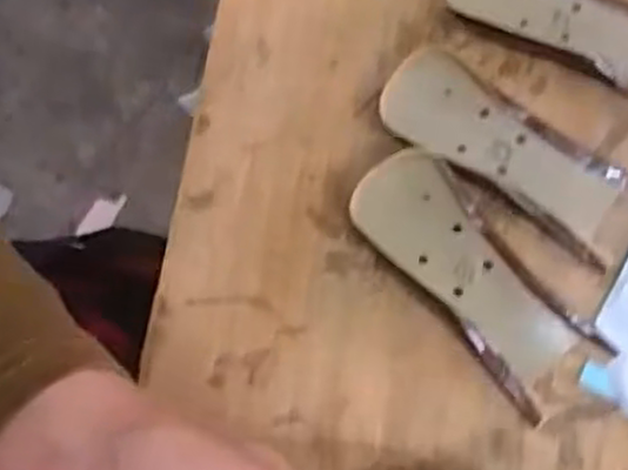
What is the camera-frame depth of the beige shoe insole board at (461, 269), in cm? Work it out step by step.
Edges: (373, 165), (581, 404)
True size parallel to the image plane ~ 13.5 cm
Apparent size = sqrt((581 - 373)**2 + (404 - 165)**2) = 317 px
Focal length ~ 820 px
Distance = focal length * true size / apparent size = 820 * 13.5 / 317 = 34.9 cm
